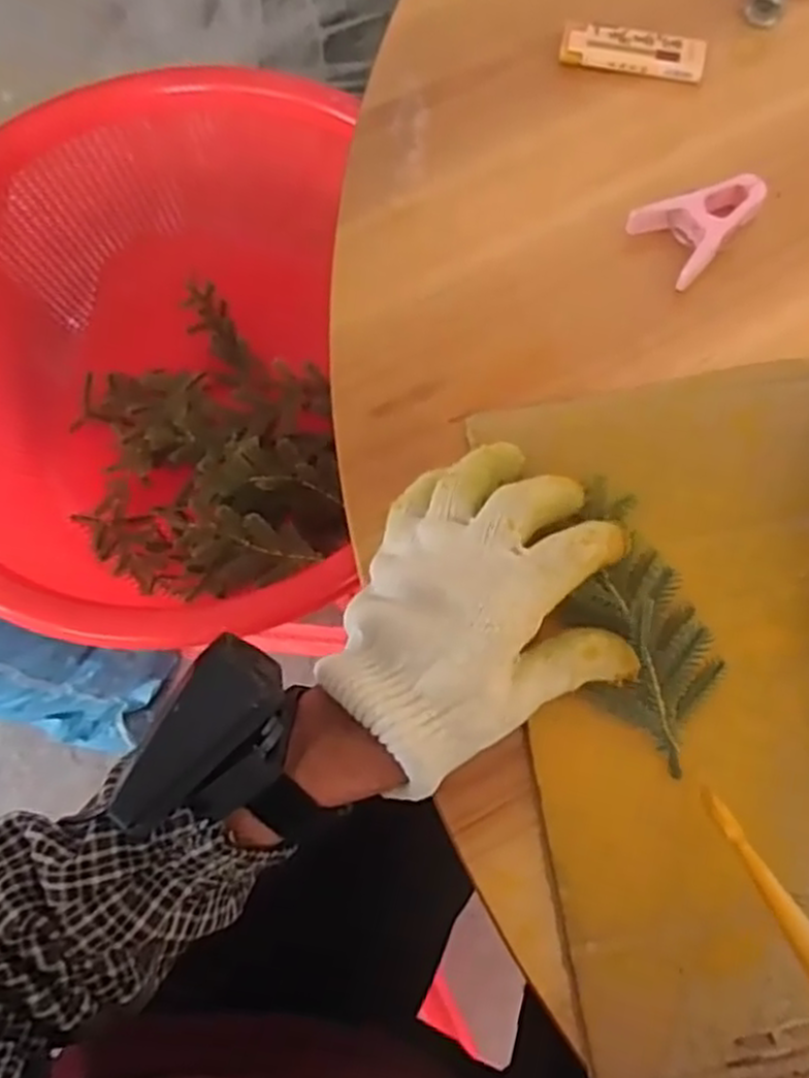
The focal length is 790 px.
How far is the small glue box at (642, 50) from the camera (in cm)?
42.9
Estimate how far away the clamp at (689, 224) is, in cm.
39.7
